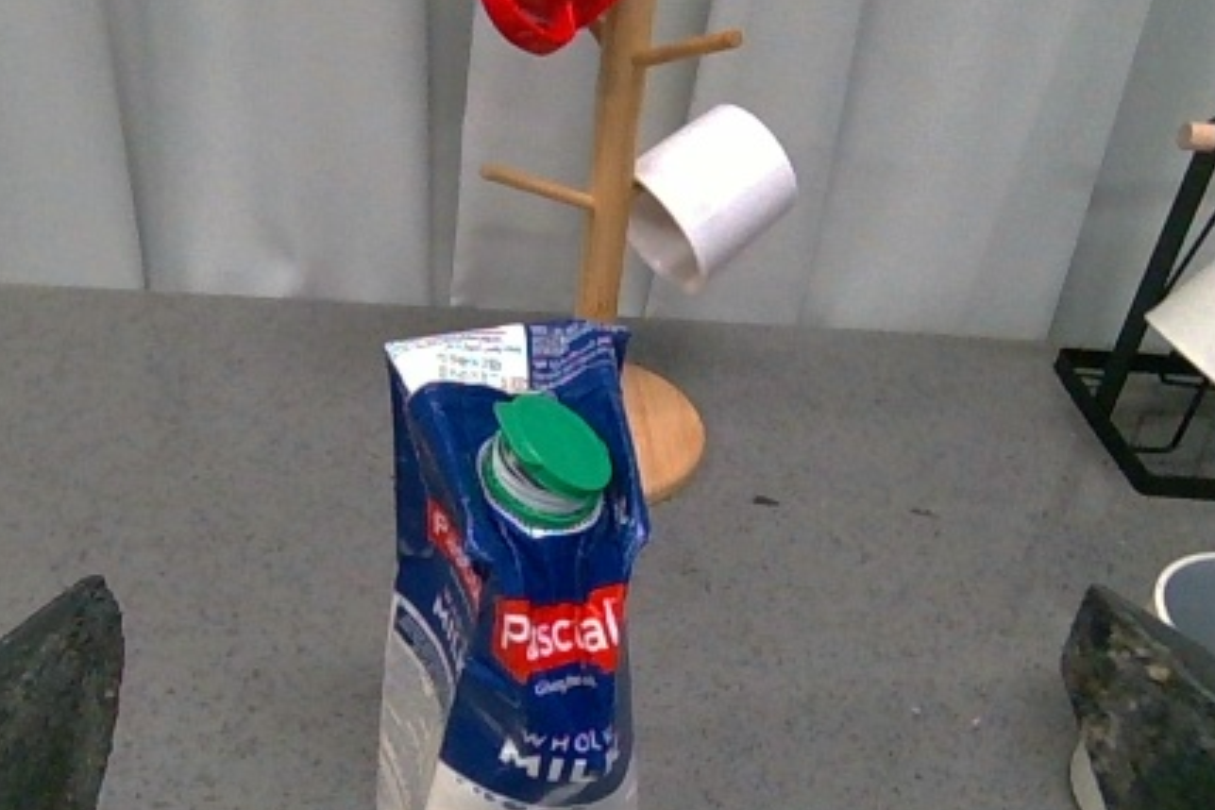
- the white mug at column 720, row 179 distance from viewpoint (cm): 52.7
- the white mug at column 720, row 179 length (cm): 9.0
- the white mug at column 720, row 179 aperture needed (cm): 6.2
